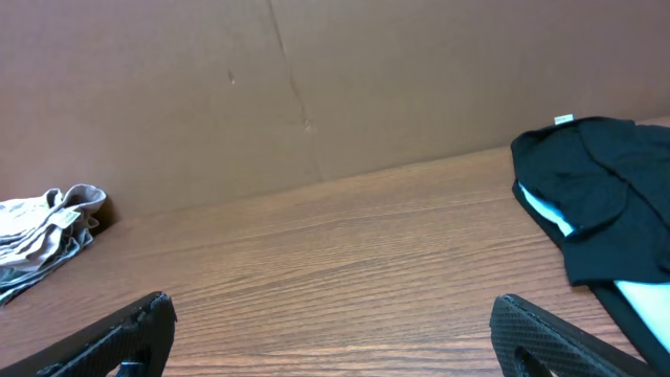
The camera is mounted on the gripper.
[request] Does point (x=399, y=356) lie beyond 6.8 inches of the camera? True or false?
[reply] True.
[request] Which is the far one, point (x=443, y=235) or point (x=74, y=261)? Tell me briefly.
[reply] Of the pair point (x=443, y=235) and point (x=74, y=261), the one farther out is point (x=74, y=261).
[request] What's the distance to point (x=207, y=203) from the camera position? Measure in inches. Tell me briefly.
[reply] From the viewpoint of this photo, point (x=207, y=203) is 27.7 inches away.
